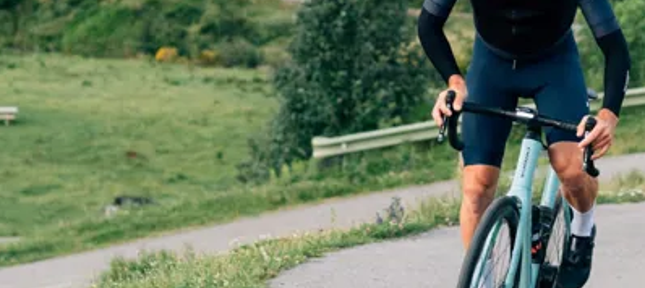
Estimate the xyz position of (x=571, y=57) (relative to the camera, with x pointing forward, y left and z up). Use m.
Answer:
(7.10, -1.17, 0.41)

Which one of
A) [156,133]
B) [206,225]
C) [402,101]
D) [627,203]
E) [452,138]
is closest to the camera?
[452,138]

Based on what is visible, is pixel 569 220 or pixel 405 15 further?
pixel 405 15

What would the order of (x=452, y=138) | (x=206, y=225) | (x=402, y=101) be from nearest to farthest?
(x=452, y=138) → (x=206, y=225) → (x=402, y=101)

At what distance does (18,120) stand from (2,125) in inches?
35.4

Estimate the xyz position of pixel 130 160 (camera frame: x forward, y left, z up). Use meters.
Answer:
(49.26, 6.29, -0.56)

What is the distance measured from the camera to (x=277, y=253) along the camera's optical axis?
11.5m

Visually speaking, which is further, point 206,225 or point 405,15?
point 405,15

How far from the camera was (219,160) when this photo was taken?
48805mm

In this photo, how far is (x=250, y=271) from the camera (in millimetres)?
10487

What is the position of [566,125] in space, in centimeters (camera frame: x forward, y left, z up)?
(655, -106, 8)

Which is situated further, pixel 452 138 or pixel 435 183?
pixel 435 183

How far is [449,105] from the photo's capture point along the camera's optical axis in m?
6.40

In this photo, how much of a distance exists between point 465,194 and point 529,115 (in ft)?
1.93

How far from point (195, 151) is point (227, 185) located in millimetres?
8325

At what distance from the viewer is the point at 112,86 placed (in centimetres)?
6727

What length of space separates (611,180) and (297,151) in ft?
34.5

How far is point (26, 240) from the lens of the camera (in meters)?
24.8

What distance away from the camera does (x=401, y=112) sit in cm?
3063

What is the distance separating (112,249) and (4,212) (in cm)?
1936

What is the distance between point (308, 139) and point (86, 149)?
72.8ft

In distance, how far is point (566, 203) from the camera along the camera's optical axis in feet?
24.3

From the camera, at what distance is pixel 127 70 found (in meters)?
74.0
